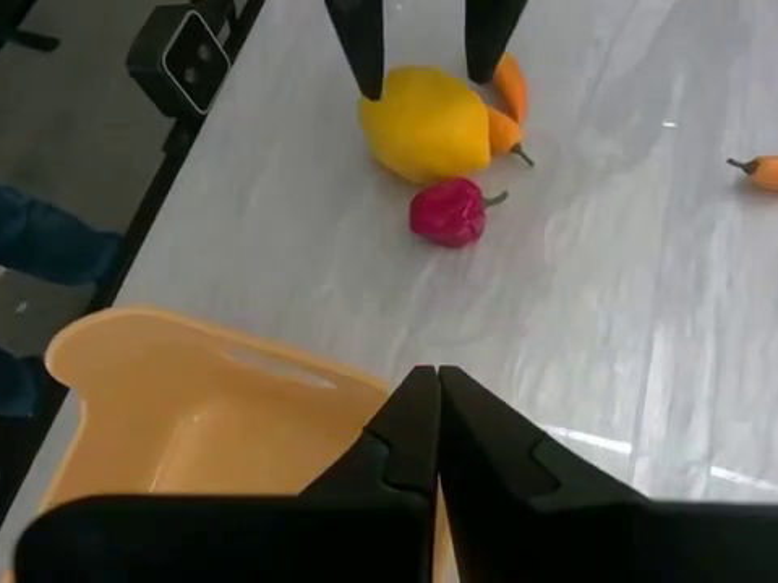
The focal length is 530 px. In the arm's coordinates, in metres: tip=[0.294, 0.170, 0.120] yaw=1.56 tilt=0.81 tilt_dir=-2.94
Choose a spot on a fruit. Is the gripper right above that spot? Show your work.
Fruit: pixel (427, 123)
Going straight down, the gripper lands at: (480, 460)
Offset right in the picture ≈ -0.010 m
Offset up in the picture ≈ 0.137 m
Picture right, in the arm's axes = (cos(yaw), sin(yaw)) = (cos(1.56), sin(1.56)) = (0.011, 1.000)
Picture up, in the arm's axes = (-sin(yaw), cos(yaw)) = (-1.000, 0.011)
Move = offset right · picture right + offset up · picture up = -0.010 · (0.011, 1.000) + 0.137 · (-1.000, 0.011) = (-0.137, -0.008) m
Target = tip + move = (0.294, 0.170) + (-0.137, -0.008) = (0.157, 0.162) m
Length of the move = √((-0.137)² + (-0.008)²) = 0.137 m
Lined up (within 0.02 m)? 0.137 ≥ 0.02, so no
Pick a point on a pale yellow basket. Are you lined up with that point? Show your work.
Pale yellow basket: pixel (179, 429)
Going straight down, the gripper lands at: (480, 460)
Offset right in the picture ≈ -0.134 m
Offset up in the picture ≈ 0.015 m
Picture right, in the arm's axes = (cos(yaw), sin(yaw)) = (cos(1.56), sin(1.56)) = (0.011, 1.000)
Picture up, in the arm's axes = (-sin(yaw), cos(yaw)) = (-1.000, 0.011)
Move = offset right · picture right + offset up · picture up = -0.134 · (0.011, 1.000) + 0.015 · (-1.000, 0.011) = (-0.016, -0.134) m
Target = tip + move = (0.294, 0.170) + (-0.016, -0.134) = (0.278, 0.036) m
Length of the move = √((-0.016)² + (-0.134)²) = 0.135 m
Lined up (within 0.02 m)? 0.135 ≥ 0.02, so no
